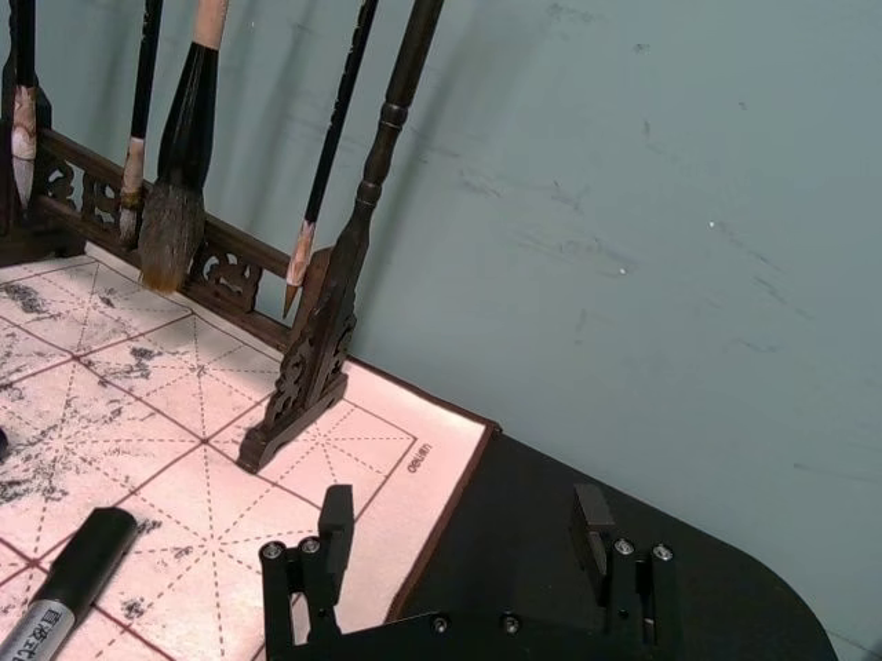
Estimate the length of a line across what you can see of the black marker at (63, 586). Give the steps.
True span ≈ 1.9 cm
Edge pixels: (48, 576), (91, 604)
Span in the image = sqrt((91 - 48)^2 + (604 - 576)^2) = 51 px
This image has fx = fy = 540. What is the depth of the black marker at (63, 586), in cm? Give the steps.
Distance from the camera = focal length * true span / span in the image = 540 * 1.9 / 51 = 20.1 cm
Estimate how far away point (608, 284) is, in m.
0.38
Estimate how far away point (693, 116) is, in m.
0.34
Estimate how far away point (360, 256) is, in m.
0.29
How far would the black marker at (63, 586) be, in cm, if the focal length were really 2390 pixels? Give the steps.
Distance from the camera = focal length * true span / span in the image = 2390 * 1.9 / 51 = 89.0 cm
